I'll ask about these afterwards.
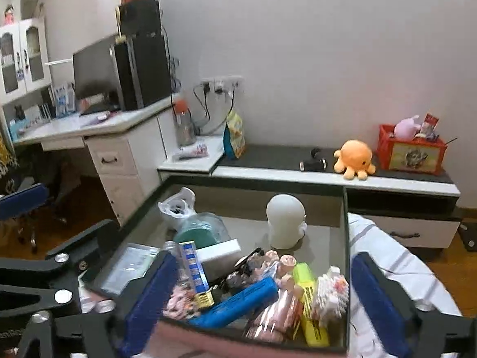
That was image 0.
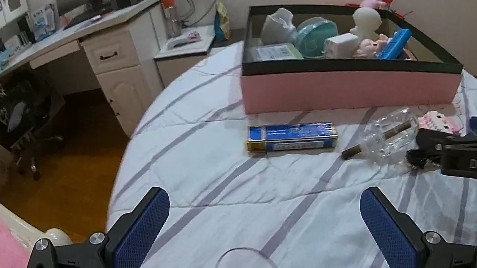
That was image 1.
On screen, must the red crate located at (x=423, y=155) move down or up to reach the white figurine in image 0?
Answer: Down.
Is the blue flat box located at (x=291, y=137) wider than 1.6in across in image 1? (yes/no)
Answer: No.
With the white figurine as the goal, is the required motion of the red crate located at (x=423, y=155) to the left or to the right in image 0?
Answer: Left.
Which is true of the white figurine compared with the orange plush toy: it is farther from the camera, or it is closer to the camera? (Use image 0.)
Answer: Closer.
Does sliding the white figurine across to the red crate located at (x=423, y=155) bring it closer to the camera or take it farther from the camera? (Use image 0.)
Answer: Farther.
